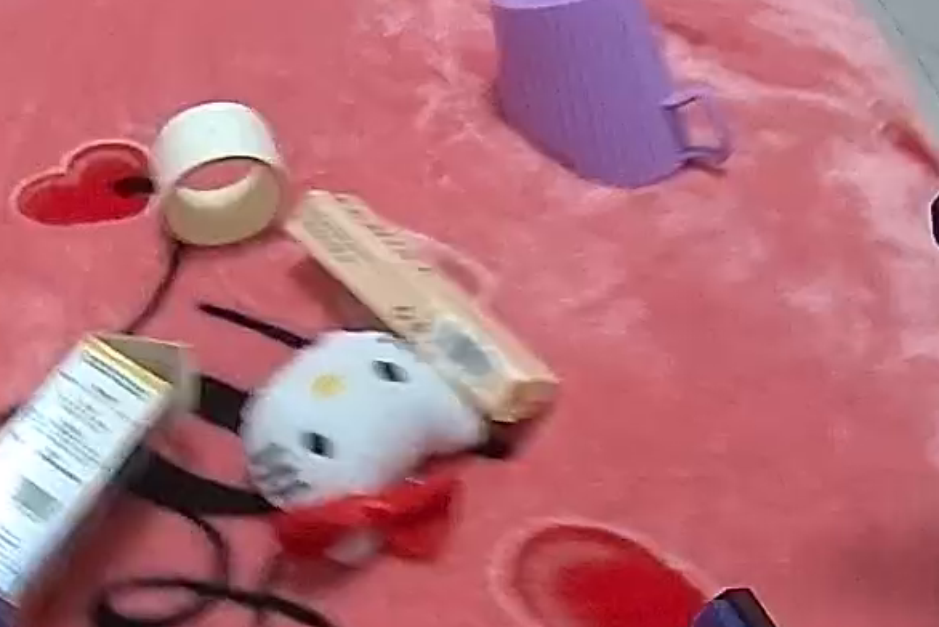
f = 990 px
Is the purple cup at (595, 69) or the small carton at (58, 459) the nearer one?
the small carton
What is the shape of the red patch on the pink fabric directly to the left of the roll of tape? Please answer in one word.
Heart
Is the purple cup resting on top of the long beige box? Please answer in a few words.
No, it is not.
Looking at the picture, what's the actual width of the white cat plush at (338, 412)? A rough figure will do. Spell it out.
fifty-nine millimetres
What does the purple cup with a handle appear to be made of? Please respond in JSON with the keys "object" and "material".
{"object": "purple cup", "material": "plastic"}
